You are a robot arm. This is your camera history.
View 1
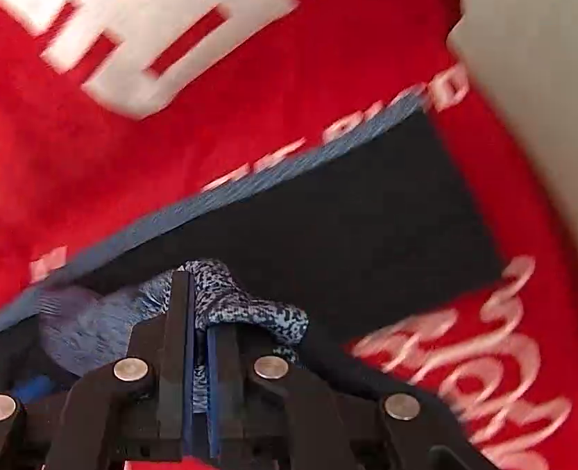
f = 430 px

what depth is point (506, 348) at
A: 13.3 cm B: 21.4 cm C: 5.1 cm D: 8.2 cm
B
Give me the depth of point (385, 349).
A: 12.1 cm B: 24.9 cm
B
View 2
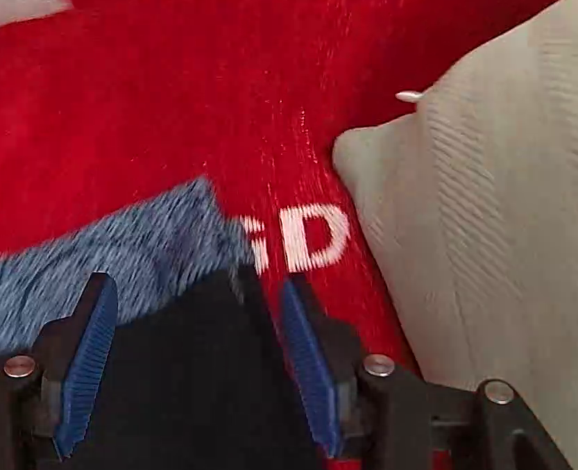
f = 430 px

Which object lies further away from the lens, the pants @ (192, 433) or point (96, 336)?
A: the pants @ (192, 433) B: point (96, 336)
A
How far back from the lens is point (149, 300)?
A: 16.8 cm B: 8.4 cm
A
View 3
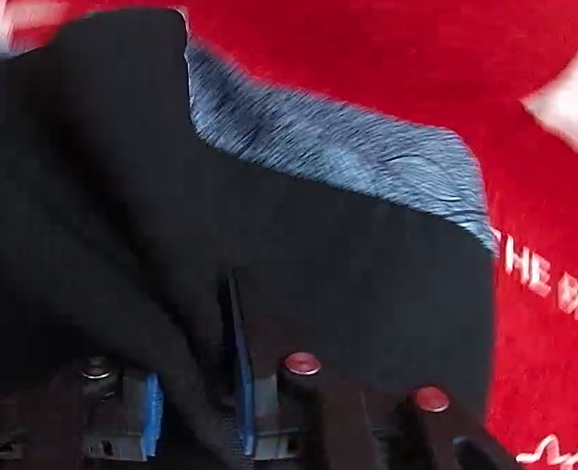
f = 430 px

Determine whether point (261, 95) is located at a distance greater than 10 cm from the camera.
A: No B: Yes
B
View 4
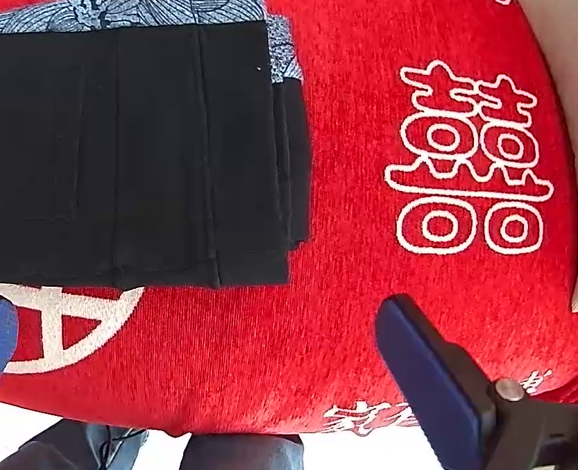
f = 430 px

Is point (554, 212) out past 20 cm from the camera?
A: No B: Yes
B
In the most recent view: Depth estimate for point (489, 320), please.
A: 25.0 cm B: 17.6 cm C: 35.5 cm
C
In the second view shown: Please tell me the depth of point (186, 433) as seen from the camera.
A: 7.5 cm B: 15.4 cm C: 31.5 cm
B
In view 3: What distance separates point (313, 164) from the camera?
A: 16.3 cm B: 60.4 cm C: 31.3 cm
A
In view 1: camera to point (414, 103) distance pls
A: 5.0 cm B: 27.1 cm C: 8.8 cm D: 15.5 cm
B
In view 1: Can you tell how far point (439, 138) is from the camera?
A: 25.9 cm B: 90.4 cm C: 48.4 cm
A
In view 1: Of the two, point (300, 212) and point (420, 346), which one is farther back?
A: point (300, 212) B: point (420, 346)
A
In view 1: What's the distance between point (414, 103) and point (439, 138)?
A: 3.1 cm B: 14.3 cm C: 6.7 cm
A
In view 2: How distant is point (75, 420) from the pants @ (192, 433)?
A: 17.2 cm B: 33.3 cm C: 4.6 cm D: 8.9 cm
D
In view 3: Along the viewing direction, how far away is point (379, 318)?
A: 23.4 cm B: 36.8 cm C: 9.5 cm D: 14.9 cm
D
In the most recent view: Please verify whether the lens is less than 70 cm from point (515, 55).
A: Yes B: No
A
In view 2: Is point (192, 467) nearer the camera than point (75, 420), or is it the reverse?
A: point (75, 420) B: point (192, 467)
A
